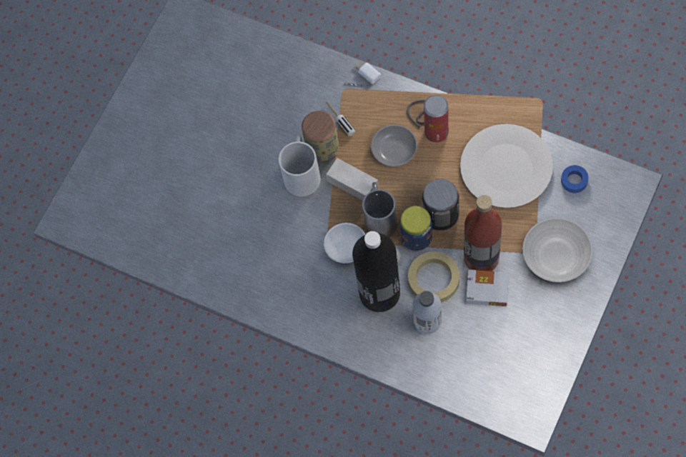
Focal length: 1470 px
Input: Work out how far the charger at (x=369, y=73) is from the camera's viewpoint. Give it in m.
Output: It's 3.33 m away.
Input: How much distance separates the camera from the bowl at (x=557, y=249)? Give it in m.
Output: Estimated at 3.15 m.
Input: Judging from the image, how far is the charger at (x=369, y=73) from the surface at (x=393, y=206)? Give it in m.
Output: 0.36 m
